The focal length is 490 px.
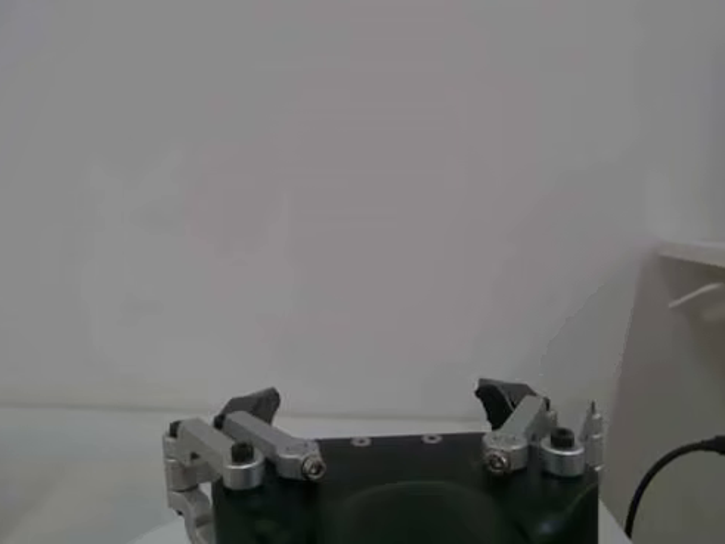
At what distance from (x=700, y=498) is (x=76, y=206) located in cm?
75.1

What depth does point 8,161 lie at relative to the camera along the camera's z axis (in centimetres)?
55.8

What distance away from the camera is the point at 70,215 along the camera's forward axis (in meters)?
0.566

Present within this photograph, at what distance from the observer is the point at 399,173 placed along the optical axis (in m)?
0.550

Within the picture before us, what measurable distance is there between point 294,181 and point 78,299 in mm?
298

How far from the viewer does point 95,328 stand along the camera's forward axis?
23.07 inches

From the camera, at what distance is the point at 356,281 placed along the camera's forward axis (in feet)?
1.870

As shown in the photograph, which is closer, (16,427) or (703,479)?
(703,479)

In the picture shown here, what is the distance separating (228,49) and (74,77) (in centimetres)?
17.8

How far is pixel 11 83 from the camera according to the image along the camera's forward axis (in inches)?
21.48

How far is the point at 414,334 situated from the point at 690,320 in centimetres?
30.0

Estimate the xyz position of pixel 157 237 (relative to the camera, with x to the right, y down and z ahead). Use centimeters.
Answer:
(-24.0, -4.0, 56.8)

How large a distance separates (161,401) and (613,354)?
548 mm

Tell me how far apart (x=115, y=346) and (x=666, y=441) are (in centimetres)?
65.9

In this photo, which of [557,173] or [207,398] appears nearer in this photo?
[557,173]

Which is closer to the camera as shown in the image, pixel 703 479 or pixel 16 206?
pixel 703 479

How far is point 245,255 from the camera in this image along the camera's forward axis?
0.568 m

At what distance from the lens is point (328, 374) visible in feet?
1.929

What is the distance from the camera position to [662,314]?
55.6 cm

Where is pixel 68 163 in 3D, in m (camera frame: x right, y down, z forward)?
(-0.339, -0.125, 0.557)

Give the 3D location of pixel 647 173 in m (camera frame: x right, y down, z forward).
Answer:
(0.314, -0.108, 0.542)
